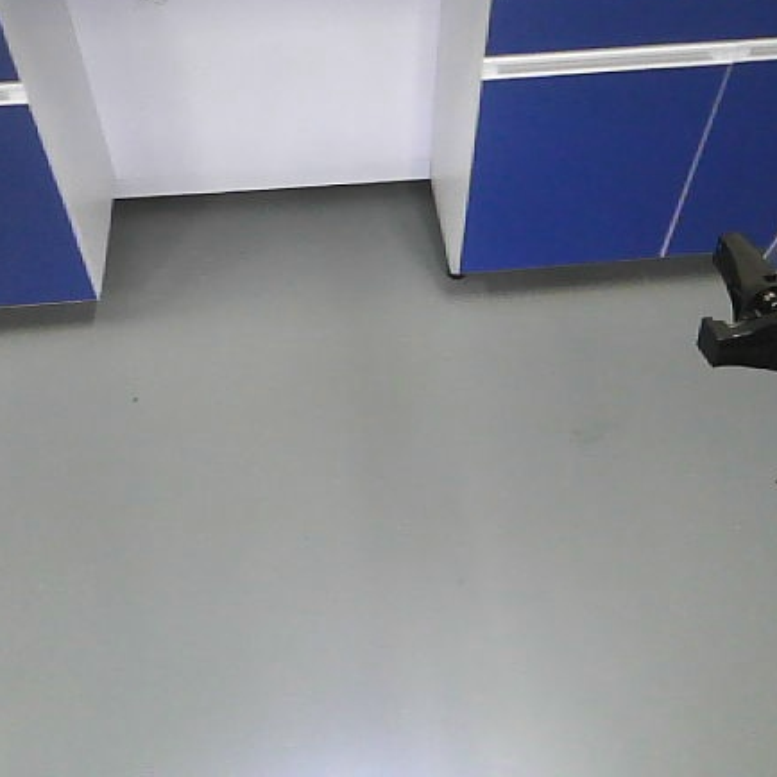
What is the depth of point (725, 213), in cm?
164.5
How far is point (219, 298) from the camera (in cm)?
172.9
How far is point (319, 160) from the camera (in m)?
1.859
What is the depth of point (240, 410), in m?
1.575
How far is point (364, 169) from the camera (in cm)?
188.3
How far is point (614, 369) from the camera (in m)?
1.621
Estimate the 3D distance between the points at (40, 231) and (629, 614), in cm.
115.2
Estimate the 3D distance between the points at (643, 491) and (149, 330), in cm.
95.6
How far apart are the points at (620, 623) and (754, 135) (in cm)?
85.6
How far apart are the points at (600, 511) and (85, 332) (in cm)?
102.6
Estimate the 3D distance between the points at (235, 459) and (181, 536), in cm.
15.9
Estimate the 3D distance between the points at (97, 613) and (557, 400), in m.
0.845
